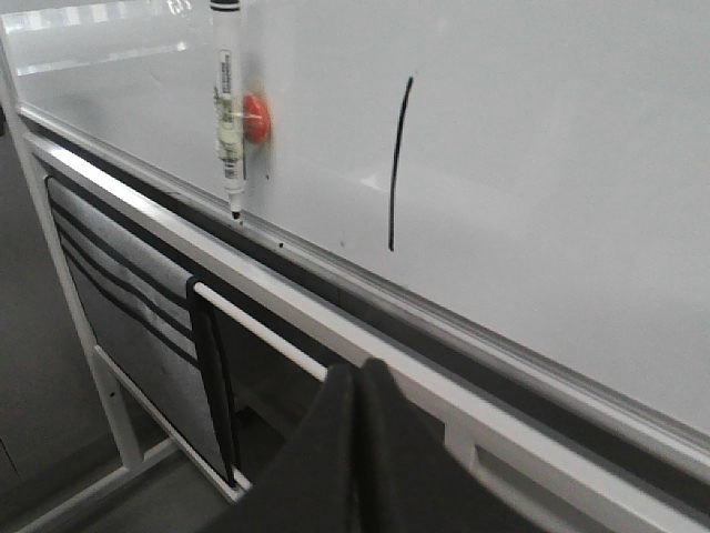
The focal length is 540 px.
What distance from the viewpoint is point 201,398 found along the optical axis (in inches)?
23.91

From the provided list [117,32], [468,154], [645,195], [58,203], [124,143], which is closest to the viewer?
[645,195]

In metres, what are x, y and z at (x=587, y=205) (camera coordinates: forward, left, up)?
(0.199, -0.083, 0.018)

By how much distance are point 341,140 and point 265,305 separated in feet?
0.564

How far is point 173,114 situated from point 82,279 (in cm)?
50.8

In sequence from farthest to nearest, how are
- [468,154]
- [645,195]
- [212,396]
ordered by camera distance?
[212,396] > [468,154] > [645,195]

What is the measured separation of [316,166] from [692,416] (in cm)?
21.2

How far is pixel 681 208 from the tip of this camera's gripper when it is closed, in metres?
0.129

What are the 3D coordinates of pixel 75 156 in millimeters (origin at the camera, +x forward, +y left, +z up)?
(666, 345, 120)

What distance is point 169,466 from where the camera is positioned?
126.1 centimetres

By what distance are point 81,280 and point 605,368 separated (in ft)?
2.616

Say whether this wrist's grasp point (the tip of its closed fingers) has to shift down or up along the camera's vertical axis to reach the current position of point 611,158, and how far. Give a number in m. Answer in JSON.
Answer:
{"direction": "up", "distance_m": 0.065}

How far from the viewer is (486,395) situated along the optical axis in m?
0.281

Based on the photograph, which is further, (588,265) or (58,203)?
(58,203)

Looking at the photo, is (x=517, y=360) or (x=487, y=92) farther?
(x=517, y=360)

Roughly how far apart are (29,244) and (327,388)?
971mm

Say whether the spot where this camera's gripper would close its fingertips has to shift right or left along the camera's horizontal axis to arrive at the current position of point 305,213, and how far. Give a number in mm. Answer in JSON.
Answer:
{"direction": "left", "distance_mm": 34}

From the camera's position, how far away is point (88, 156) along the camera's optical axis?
2.033 ft

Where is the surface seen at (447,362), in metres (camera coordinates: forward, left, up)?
(0.294, -0.048, -0.058)

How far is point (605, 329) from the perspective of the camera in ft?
0.693

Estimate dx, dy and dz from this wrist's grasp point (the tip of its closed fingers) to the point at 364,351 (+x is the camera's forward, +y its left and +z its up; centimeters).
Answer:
(21.2, -0.2, -2.7)

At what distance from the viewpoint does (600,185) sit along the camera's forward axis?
19.4cm

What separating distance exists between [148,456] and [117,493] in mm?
109

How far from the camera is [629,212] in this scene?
0.190 meters

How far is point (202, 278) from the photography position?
50.8cm

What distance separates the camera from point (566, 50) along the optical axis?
7.35 inches
